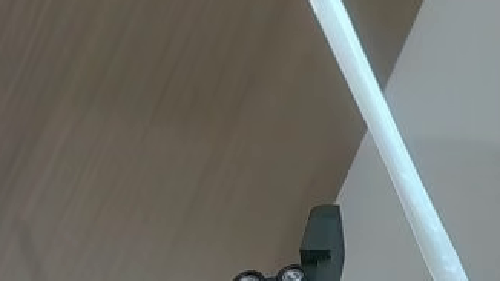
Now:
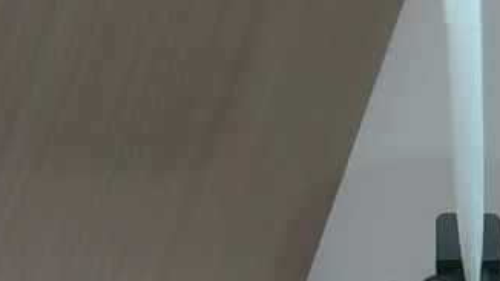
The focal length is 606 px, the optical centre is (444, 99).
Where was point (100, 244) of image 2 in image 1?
[130, 190]
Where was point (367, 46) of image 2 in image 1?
[390, 29]
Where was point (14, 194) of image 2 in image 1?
[61, 134]
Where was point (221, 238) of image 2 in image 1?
[239, 197]
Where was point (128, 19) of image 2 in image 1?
out of view
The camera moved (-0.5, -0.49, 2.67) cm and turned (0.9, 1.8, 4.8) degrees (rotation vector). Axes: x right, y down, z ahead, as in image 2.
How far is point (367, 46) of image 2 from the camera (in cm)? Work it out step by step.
In image 1: (390, 29)
Lens distortion: small
With the camera's turn undone = (390, 29) rotated by (-0.9, -1.8, -4.8) degrees = (366, 44)
Shift in y = 44 - 46 = -2 px, too small to triangulate
Depth by eye ≈ 67.8 cm
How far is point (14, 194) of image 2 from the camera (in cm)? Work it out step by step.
In image 1: (61, 134)
Lens distortion: too large to triangulate
Depth by eye ≈ 33.1 cm
